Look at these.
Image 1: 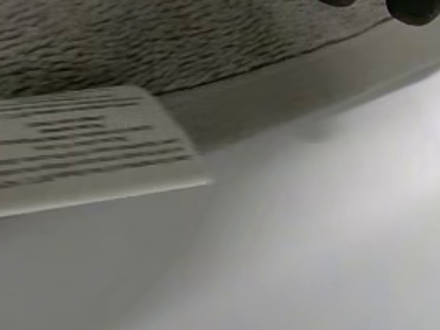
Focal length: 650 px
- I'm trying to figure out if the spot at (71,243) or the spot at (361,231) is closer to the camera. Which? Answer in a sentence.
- Comparing the spot at (71,243) with the spot at (361,231), the nearer to the camera is the spot at (71,243).
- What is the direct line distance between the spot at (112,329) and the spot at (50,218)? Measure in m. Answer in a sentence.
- The real-world distance between the spot at (112,329) and the spot at (50,218) is approximately 0.03 m.
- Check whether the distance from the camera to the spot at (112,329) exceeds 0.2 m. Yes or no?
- No.
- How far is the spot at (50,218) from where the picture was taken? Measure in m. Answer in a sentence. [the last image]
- The camera sees the spot at (50,218) at a depth of 0.15 m.
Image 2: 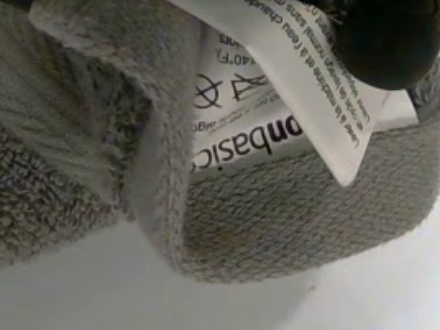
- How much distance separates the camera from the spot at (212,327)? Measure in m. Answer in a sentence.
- The camera sees the spot at (212,327) at a depth of 0.17 m.
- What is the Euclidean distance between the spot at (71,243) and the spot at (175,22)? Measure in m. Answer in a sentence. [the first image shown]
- In the real scene, the spot at (71,243) and the spot at (175,22) are separated by 0.08 m, point to point.
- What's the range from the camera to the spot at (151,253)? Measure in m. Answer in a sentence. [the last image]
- From the lens, the spot at (151,253) is about 0.17 m away.
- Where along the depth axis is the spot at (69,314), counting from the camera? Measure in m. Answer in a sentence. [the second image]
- Measured from the camera, the spot at (69,314) is 0.15 m away.
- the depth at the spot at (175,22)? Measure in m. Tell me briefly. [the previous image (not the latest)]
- The spot at (175,22) is at a depth of 0.19 m.
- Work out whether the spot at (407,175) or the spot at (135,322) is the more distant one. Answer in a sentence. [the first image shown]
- Comparing the spot at (135,322) and the spot at (407,175), the more distant object is the spot at (407,175).
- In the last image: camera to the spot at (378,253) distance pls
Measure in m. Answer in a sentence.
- The range from the camera to the spot at (378,253) is 0.20 m.
